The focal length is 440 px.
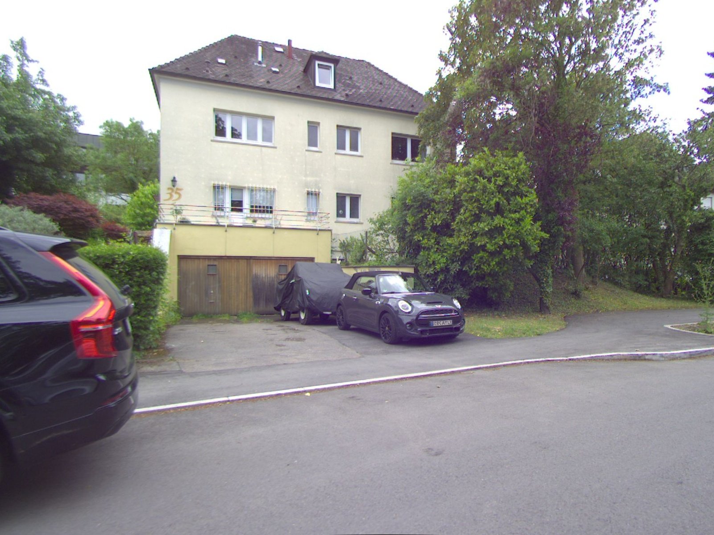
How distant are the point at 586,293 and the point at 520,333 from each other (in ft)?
28.4

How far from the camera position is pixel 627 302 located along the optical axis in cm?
1557

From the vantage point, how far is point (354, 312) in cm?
1023

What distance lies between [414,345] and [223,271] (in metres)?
9.89

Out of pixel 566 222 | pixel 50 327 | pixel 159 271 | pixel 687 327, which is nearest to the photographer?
pixel 50 327

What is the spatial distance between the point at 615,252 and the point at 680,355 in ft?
40.0

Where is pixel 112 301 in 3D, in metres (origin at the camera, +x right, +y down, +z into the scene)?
(-1.73, 0.23, 3.25)

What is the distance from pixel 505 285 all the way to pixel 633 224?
729 cm

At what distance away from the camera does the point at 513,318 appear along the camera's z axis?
11.1 m

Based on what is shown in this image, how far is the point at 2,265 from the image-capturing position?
9.20 ft

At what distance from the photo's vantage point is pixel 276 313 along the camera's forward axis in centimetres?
1601

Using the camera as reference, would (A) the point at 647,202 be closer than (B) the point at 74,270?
No

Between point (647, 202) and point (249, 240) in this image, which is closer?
point (249, 240)

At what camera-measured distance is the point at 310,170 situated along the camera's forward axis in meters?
19.3

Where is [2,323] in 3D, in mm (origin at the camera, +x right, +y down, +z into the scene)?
(-2044, 309, 2697)

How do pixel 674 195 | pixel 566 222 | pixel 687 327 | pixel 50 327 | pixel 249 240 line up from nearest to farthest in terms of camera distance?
1. pixel 50 327
2. pixel 687 327
3. pixel 566 222
4. pixel 249 240
5. pixel 674 195

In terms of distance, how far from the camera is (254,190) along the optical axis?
18.7 m

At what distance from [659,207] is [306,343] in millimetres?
19532

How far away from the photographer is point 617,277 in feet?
58.1

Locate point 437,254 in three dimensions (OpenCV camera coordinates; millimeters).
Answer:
(2278, -339, 12201)

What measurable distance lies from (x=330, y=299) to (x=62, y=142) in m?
10.7

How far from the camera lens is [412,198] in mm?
12511

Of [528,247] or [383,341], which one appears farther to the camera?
[528,247]
